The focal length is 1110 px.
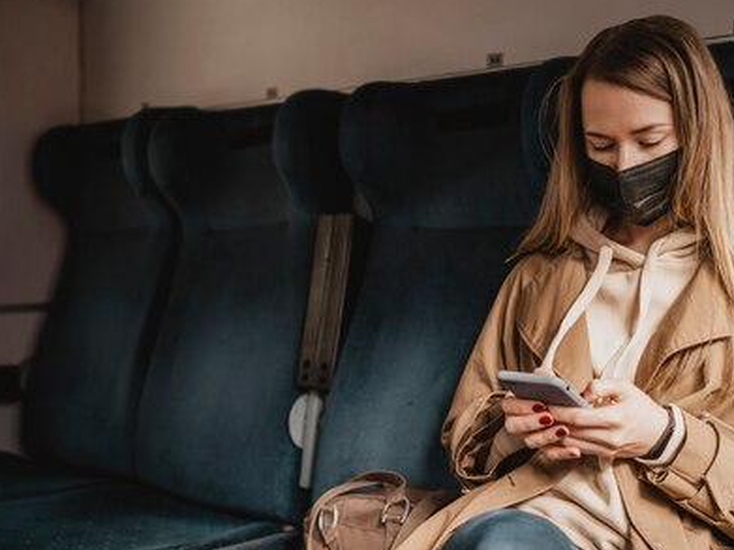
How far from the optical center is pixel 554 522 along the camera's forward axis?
1.80 metres

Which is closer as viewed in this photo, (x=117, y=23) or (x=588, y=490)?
(x=588, y=490)

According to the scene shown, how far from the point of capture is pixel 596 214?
2.08m

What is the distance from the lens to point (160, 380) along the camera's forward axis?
11.0 feet

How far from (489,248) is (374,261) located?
0.37 metres

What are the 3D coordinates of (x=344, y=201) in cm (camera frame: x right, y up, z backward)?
(-6, 20, -311)

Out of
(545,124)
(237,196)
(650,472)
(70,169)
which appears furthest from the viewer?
(70,169)

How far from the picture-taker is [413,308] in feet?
8.79

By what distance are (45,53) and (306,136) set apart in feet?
5.55

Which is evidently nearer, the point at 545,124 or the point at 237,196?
the point at 545,124

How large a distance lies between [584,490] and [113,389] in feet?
6.78

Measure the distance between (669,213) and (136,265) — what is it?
2.12 metres

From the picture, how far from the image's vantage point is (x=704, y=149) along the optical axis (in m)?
1.88

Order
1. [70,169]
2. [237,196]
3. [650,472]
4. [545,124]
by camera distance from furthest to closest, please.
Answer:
[70,169], [237,196], [545,124], [650,472]

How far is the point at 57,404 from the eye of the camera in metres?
3.72

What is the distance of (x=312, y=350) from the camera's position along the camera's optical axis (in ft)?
9.53

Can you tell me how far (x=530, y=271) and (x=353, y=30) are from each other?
143 centimetres

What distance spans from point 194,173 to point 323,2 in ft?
2.16

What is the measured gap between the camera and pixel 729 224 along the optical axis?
1.83 metres

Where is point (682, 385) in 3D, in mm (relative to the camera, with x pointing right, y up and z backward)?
(522, -183, -1807)

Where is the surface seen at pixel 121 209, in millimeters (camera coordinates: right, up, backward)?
(-831, 221, -3819)

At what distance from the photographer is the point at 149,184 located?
354 cm
